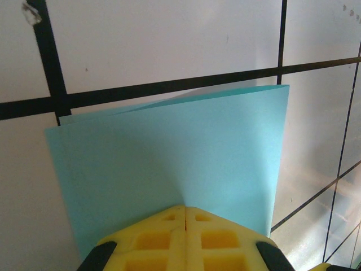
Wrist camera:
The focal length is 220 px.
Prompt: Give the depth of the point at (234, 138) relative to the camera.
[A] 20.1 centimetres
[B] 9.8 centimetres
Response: B

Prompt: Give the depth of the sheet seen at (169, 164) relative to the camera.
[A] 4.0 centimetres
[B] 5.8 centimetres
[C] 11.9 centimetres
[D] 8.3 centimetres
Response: D

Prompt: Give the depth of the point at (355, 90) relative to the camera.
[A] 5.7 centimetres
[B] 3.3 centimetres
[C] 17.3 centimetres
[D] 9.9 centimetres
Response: C

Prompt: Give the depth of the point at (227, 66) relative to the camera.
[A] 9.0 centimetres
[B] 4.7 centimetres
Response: A

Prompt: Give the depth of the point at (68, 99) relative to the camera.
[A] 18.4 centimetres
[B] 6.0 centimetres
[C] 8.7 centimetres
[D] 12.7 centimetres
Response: B

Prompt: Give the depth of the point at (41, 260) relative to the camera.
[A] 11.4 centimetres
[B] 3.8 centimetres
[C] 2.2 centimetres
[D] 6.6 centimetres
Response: D

